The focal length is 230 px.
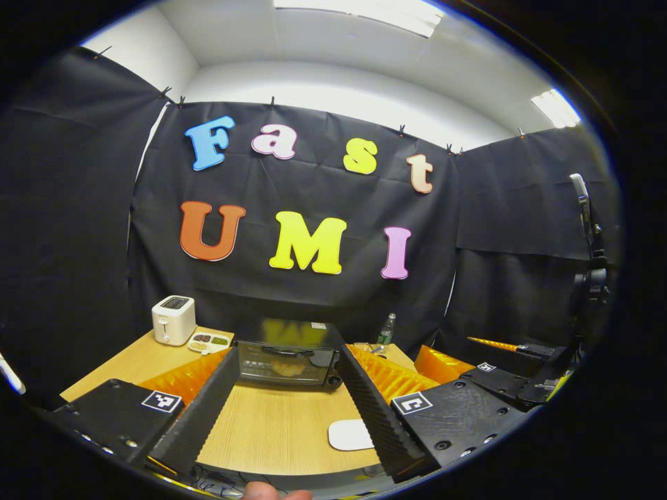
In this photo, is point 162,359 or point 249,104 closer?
point 162,359

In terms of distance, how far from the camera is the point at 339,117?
995 millimetres

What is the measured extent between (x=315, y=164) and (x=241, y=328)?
853mm

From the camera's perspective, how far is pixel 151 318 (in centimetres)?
73.0

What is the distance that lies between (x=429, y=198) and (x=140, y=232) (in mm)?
1394

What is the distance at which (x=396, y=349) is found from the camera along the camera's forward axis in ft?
2.85

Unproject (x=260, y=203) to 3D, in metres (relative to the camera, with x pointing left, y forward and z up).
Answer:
(0.318, 0.921, 0.239)

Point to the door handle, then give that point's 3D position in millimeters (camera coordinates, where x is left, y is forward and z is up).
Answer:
[283,351], at (113, 479, -283)

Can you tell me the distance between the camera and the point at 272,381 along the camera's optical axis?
0.49 metres

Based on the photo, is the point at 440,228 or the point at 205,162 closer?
the point at 205,162

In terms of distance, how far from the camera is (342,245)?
101.6 cm

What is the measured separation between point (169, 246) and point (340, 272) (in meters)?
0.79

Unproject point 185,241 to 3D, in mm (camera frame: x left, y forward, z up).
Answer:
(650, 822, 49)

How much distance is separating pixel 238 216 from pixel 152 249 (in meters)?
0.43

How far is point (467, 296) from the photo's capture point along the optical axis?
3.169 feet

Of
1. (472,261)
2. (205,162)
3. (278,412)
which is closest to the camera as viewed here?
(278,412)

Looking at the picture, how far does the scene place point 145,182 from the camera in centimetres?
68.4

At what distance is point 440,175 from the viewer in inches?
42.28
